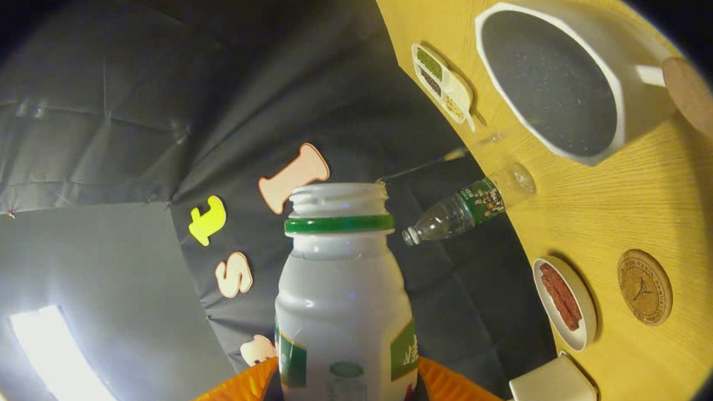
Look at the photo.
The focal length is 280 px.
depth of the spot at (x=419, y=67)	0.470 meters
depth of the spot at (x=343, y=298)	0.081 meters
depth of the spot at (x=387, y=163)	0.788 meters
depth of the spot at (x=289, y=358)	0.079 meters
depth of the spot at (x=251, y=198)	0.974 meters
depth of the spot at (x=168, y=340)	1.038 meters
